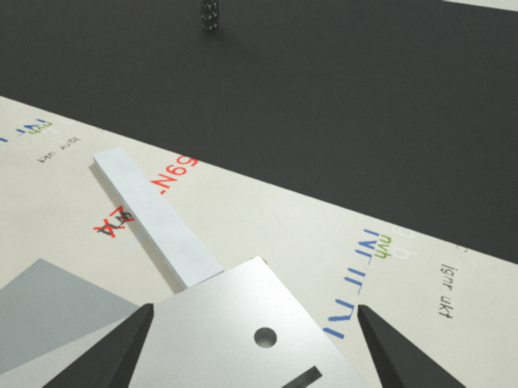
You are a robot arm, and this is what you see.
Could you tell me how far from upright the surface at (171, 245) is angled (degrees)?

90

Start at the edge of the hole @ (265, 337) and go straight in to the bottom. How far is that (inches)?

0.3

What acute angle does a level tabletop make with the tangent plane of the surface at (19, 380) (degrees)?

0

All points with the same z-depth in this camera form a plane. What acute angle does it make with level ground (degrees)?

51

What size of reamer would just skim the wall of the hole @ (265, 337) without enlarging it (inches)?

0.4

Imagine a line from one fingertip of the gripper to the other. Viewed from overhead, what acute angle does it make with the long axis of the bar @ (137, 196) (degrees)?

54

